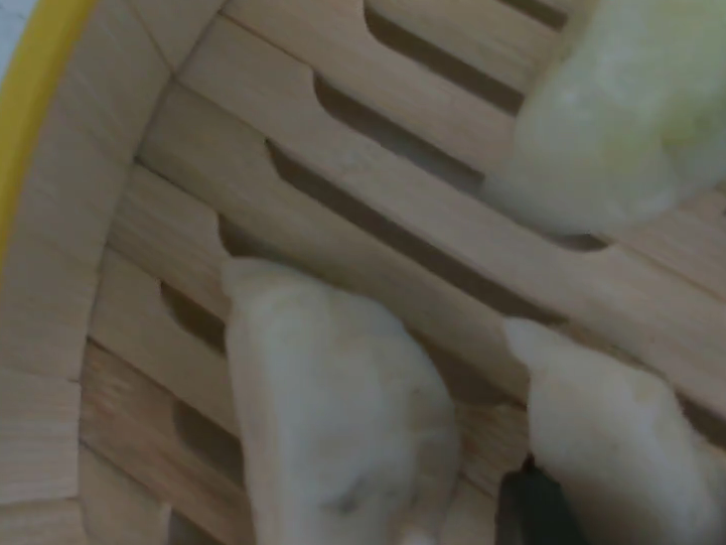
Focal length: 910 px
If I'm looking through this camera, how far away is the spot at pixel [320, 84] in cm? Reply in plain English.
Seen from the camera, the spot at pixel [320, 84] lies at a depth of 15.7 centimeters.
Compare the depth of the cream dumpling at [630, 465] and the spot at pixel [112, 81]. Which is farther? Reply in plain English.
In terms of distance to the camera, between the cream dumpling at [630, 465] and the spot at pixel [112, 81] the larger belongs to the spot at pixel [112, 81].
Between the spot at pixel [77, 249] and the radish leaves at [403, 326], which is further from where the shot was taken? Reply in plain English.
I can't tell, because I don't see any radish leaves.
